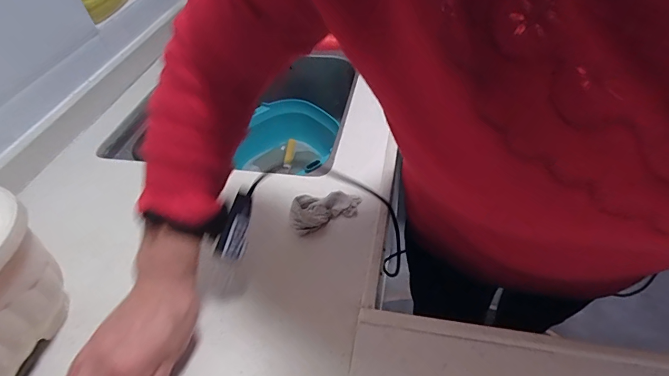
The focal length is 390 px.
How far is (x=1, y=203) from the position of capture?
0.359 m

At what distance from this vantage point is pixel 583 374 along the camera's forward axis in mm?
342

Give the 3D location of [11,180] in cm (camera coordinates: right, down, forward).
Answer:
(-47.1, -1.1, 57.0)

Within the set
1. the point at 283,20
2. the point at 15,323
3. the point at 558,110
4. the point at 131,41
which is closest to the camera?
the point at 558,110

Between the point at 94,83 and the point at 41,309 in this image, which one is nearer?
the point at 41,309

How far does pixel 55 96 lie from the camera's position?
66.1 cm

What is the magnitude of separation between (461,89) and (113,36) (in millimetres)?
786

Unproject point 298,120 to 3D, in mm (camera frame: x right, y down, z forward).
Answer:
(-82, -153, 888)

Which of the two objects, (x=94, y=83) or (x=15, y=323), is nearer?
(x=15, y=323)

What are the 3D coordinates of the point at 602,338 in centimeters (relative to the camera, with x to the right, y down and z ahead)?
(88.0, 49.3, 127.9)

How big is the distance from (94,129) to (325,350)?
0.581m

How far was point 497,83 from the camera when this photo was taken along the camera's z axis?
0.192m

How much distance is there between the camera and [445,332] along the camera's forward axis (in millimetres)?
382

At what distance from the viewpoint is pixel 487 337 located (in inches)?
14.78

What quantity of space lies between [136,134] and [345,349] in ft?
1.833

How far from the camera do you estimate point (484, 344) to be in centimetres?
37.0

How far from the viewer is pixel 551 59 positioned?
185 mm

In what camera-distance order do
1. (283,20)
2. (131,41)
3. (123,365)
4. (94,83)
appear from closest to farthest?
(283,20)
(123,365)
(94,83)
(131,41)

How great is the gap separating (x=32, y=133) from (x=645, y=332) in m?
1.696

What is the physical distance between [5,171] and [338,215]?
0.483 metres

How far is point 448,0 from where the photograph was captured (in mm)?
176

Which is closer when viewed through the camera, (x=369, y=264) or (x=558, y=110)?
(x=558, y=110)

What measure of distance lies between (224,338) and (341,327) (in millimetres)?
120
